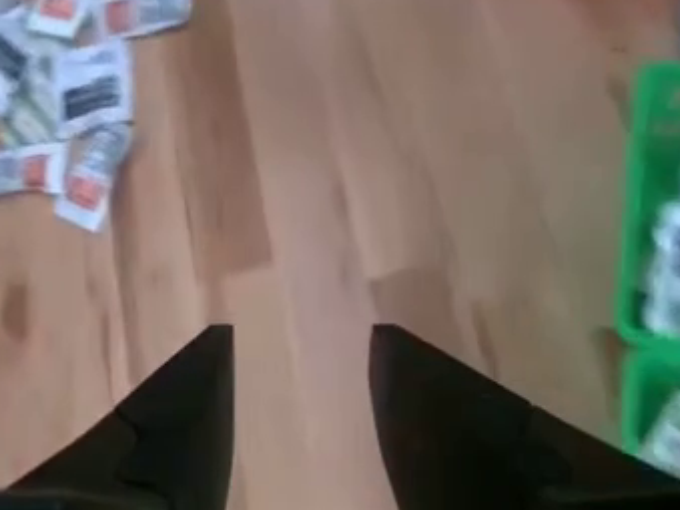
Q: Could you check which is nearer to the camera, the point at (243, 73) or the point at (201, 496)? Answer in a sentence.
A: In the comparison between the point at (243, 73) and the point at (201, 496), the closer to the camera is the point at (201, 496).
Q: What's the depth of the point at (287, 278) in this frame? Answer in a sentence.
A: The camera is separated from the point at (287, 278) by 332 mm.
Q: How far off is the point at (482, 39) from whoever took this picture? Answer in a sentence.
A: The camera sees the point at (482, 39) at a depth of 346 mm.
Q: Say the depth of the point at (63, 376). Answer in a sentence.
A: Seen from the camera, the point at (63, 376) lies at a depth of 336 mm.
Q: Does the point at (135, 31) sit beyond the 200 mm mark from the camera? Answer yes or no.
A: yes
Q: What's the z-distance of the point at (31, 49) from the camera? Answer in a sentence.
A: From the lens, the point at (31, 49) is about 381 mm away.
Q: I need the actual distance from the point at (135, 31) to the point at (482, 39), not the on-screen one. Answer in a sentence.
A: The estimated distance from the point at (482, 39) to the point at (135, 31) is 200 mm.
